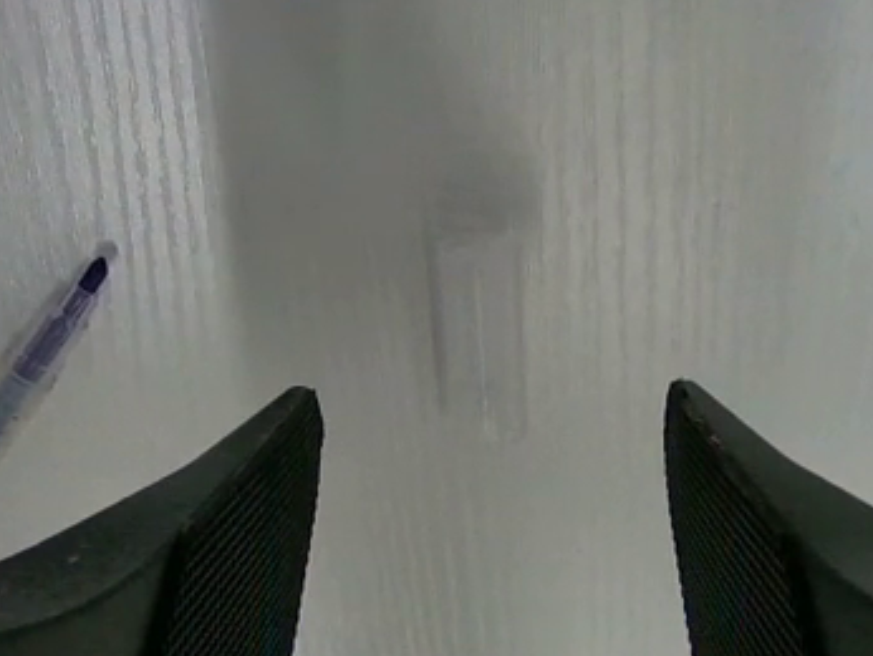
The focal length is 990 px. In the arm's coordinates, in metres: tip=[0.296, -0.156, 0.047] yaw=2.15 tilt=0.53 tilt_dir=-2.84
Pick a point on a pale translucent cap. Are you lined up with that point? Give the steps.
Pale translucent cap: pixel (483, 334)
Going straight down, the gripper lands at: (453, 302)
Error right in the image ≈ 0.006 m
Error up in the image ≈ -0.007 m
Image right, in the arm's axes = (cos(yaw), sin(yaw)) = (cos(2.15), sin(2.15)) = (-0.547, 0.837)
Image up, in the arm's axes = (-sin(yaw), cos(yaw)) = (-0.837, -0.547)
Move = error right × image right + error up × image up = 0.006 × (-0.547, 0.837) + (-0.007) × (-0.837, -0.547) = (0.003, 0.009) m
Goal = tip + move = (0.296, -0.156) + (0.003, 0.009) = (0.299, -0.147) m
Length of the move = √(0.003² + 0.009²) = 0.009 m
Lined up (within 0.02 m)? 0.009 < 0.02, so yes
